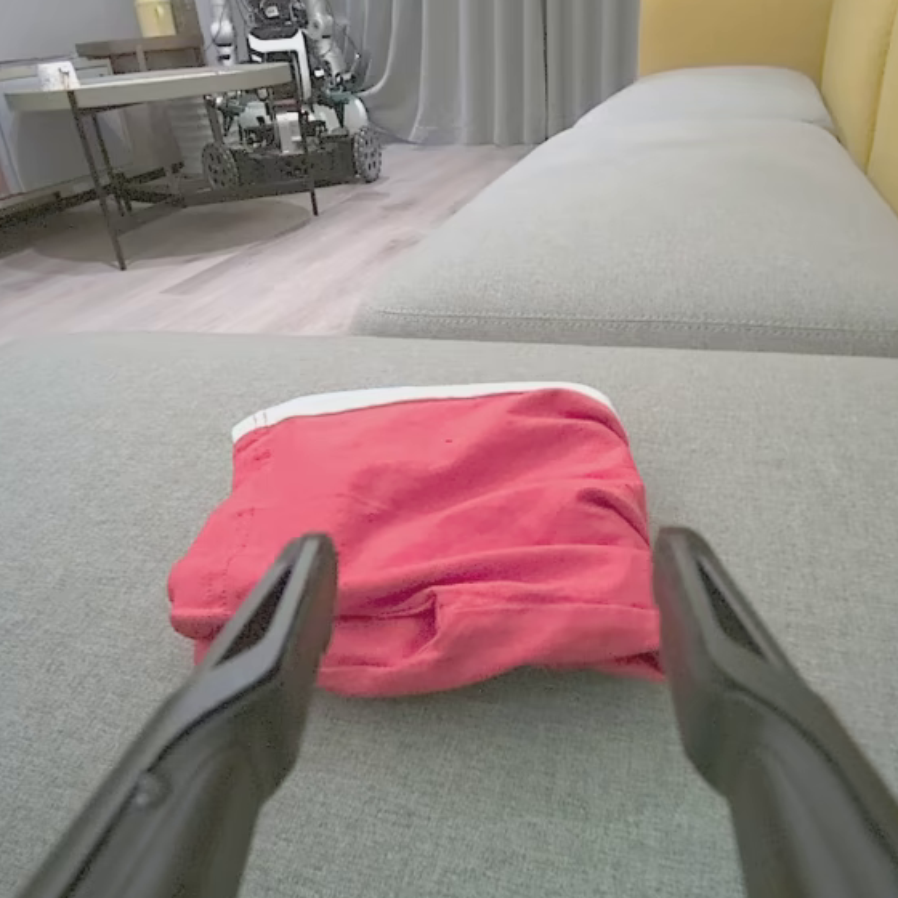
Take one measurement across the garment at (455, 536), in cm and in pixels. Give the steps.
Real size ≈ 15.5 cm
Edge pixels: (185, 557), (647, 522)
Apparent size = √((647 − 185)² + (557 − 522)²) = 463 px
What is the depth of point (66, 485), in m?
0.386
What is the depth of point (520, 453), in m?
0.310
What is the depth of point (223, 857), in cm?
7.2
